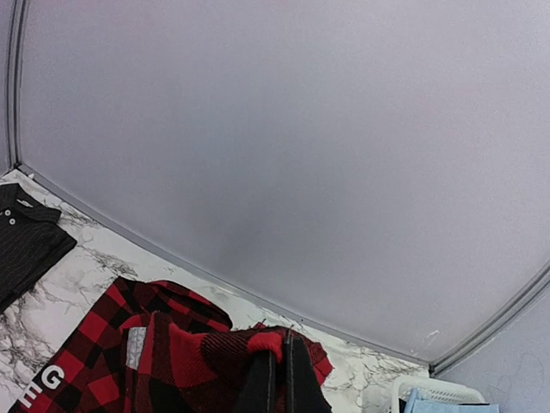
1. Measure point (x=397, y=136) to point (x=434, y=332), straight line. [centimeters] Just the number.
44.7
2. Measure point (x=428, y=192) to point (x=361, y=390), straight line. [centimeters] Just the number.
38.2
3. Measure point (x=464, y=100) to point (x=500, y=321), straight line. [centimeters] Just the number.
47.8
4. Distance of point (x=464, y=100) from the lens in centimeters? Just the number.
34.4
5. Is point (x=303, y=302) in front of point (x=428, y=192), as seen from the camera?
No
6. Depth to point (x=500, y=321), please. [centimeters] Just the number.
48.8
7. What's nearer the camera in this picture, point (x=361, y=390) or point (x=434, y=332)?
point (x=361, y=390)
